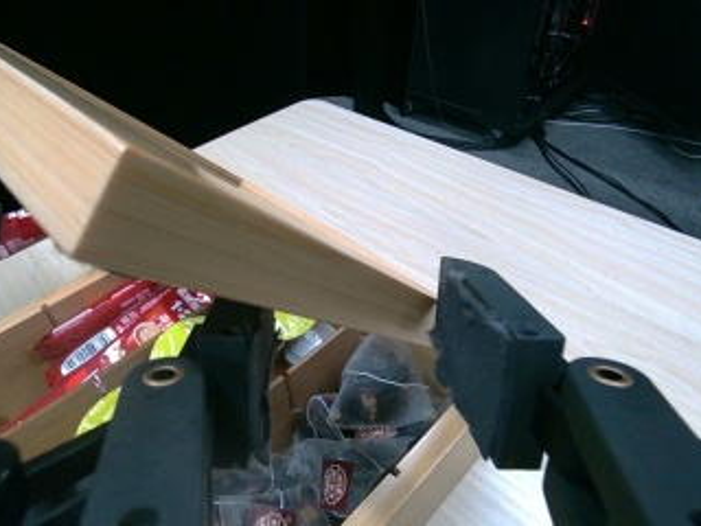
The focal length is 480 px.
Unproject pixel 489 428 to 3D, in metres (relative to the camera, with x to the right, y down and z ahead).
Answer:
(0.022, 0.027, 0.079)

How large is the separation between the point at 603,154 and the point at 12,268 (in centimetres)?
186.4

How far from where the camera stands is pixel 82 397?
22.8cm

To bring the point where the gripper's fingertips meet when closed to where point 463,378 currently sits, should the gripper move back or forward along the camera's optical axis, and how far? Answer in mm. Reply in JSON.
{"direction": "back", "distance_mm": 24}

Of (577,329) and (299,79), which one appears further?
(299,79)

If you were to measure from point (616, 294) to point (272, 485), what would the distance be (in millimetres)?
302

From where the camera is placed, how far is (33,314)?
26.3 cm

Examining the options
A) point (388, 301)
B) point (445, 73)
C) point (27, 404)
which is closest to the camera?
point (388, 301)

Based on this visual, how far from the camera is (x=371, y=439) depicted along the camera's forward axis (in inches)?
8.90

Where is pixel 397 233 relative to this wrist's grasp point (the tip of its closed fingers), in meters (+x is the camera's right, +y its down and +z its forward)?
(0.041, -0.033, 0.322)

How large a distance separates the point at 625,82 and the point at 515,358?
212.3cm

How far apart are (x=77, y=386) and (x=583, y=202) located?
1.462ft

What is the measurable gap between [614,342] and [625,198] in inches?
55.88

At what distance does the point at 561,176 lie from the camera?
1655 millimetres

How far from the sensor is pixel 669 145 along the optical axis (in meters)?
1.807

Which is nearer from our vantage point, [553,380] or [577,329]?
[553,380]

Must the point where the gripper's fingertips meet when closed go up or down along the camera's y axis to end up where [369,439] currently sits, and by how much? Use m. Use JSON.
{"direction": "down", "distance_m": 0.077}

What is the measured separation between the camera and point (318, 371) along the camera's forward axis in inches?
9.82

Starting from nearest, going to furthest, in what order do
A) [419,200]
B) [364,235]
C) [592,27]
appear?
[364,235] → [419,200] → [592,27]

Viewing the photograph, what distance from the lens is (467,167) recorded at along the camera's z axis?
51.5 cm

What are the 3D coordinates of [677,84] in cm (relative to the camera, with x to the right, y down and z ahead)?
(104.1, -57.0, 159.1)

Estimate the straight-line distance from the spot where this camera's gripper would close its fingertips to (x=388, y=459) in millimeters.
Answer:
130

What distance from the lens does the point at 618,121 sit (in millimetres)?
1922

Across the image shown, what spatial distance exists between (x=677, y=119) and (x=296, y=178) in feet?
5.346

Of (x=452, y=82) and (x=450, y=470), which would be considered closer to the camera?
(x=450, y=470)

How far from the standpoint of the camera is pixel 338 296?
0.078 meters

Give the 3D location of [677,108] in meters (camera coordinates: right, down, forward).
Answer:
(1.055, -0.500, 1.613)
